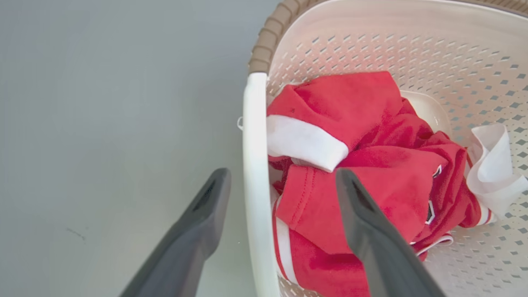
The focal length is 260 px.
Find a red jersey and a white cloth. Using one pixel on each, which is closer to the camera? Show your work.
Red jersey: pixel (388, 181), depth ≈ 15.6 cm
White cloth: pixel (495, 165), depth ≈ 23.6 cm
Depths: 15.6 < 23.6
Closer: red jersey
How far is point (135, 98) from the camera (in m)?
0.223
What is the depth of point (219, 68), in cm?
23.9
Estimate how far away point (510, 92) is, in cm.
23.6
